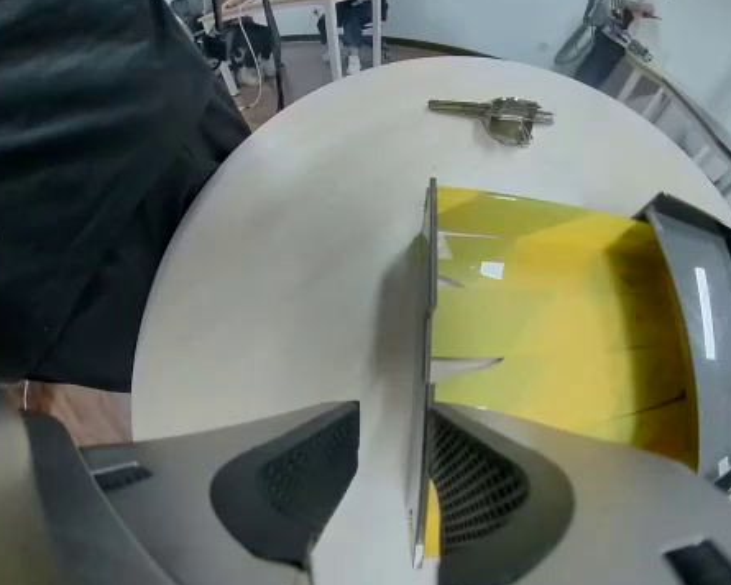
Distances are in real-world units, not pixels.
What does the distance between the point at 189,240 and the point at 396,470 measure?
9.52 inches

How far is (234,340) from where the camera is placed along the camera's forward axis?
0.544 feet

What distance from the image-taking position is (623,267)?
0.489 ft

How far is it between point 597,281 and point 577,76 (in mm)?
2639

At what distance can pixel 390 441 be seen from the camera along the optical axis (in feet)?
0.441

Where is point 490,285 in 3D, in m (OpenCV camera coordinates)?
(0.080, -0.004, 0.146)

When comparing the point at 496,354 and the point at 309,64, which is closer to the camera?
the point at 496,354

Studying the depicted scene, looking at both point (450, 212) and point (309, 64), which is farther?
point (309, 64)

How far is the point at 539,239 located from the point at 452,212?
0.080 metres

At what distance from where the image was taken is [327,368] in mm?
154

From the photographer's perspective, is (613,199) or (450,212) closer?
(450,212)

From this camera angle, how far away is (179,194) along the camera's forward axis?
0.675 feet

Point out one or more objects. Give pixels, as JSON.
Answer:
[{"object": "thin grey panel", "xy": [427, 319]}]

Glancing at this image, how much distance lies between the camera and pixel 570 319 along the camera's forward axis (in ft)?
0.474

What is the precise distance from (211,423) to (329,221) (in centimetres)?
17.0

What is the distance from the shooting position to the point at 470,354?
0.471 feet

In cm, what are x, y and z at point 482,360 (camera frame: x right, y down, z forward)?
(7.3, 4.4, 14.3)

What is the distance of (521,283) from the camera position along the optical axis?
0.155 metres
